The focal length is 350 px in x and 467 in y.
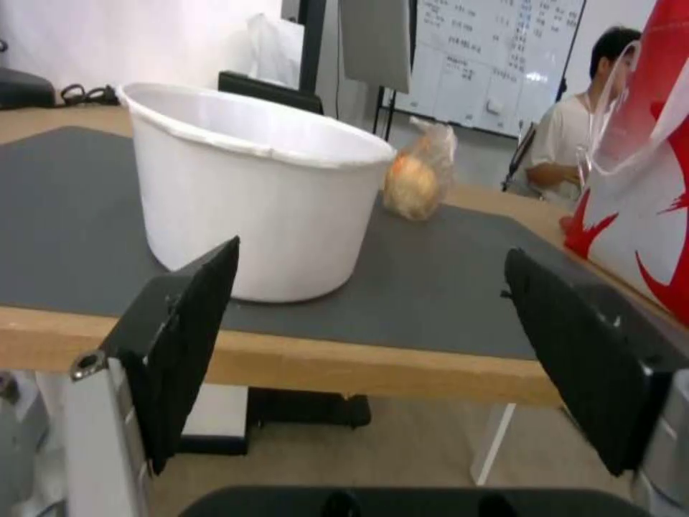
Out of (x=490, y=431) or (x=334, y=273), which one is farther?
(x=490, y=431)

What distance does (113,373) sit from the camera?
0.242 feet

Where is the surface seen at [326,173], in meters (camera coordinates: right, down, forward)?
(-0.012, -0.043, 0.230)

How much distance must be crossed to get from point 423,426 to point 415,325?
1.206 m

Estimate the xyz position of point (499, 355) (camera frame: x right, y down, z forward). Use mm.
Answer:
(130, 60, 291)

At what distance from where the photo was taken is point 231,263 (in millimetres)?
124

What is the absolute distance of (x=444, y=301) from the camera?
13.37 inches

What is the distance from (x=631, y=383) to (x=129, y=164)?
510mm

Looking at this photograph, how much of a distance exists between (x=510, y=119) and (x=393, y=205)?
10.018 ft

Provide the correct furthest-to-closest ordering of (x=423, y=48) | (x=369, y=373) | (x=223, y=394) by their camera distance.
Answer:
(x=423, y=48), (x=223, y=394), (x=369, y=373)

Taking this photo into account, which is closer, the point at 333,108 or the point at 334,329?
the point at 334,329

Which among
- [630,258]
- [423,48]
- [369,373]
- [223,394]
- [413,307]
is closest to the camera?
[369,373]

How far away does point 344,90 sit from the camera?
9.570 ft

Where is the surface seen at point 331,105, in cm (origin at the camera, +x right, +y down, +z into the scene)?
(-10.2, -97.8, 293.1)

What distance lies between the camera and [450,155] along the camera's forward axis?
48.1 centimetres

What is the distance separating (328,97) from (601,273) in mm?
2622

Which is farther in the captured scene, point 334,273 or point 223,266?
point 334,273

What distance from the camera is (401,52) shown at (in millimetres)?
1717

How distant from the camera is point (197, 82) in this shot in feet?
2.472

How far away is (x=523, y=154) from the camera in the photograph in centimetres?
212.6

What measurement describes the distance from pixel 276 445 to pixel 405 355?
41.35 inches

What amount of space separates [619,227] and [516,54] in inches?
113.86

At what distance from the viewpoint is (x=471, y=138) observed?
3245 millimetres
